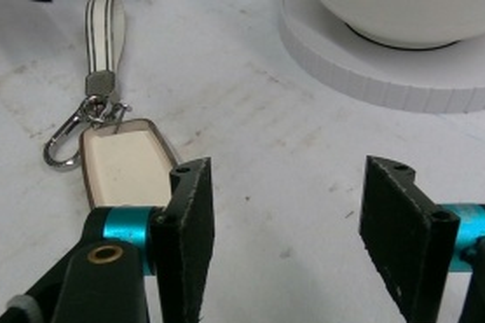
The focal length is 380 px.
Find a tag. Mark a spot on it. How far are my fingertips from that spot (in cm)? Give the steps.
Where the fingertips would meet: at (287, 231), depth ≈ 11.2 cm
Tag: at (128, 159), depth ≈ 18.4 cm
Forward = object depth - fingertip depth = 18.4 - 11.2 = 7.2 cm
Right of the fingertips ≈ -7.2 cm
Down from the fingertips ≈ -3.0 cm
Distance = sqrt(forward^2 + right^2 + down^2) = sqrt(7.2^2 + (-7.2)^2 + (-3.0)^2) = 10.6 cm
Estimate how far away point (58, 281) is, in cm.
7.4
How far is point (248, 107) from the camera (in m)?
0.201
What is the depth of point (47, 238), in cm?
16.4
